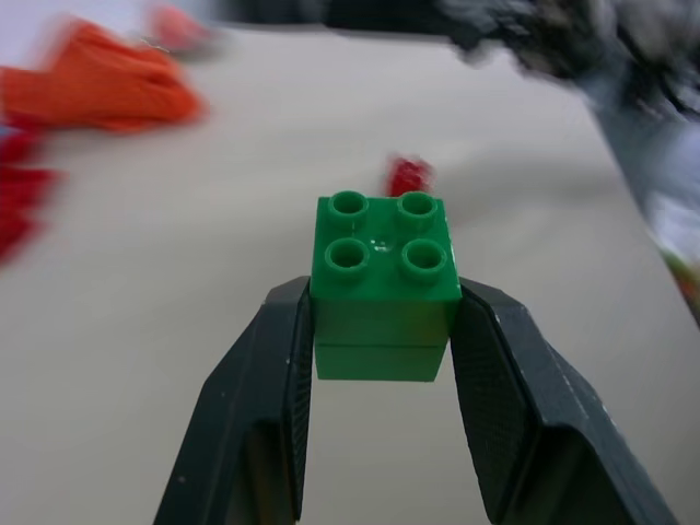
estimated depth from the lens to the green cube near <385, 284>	9.1 cm
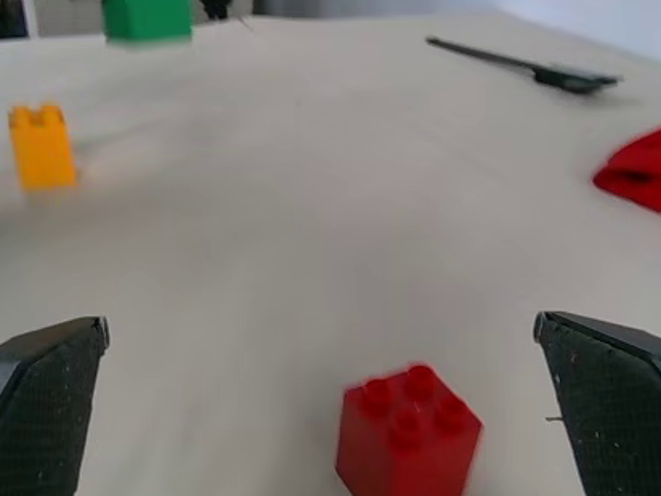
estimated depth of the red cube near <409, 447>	17.1 cm
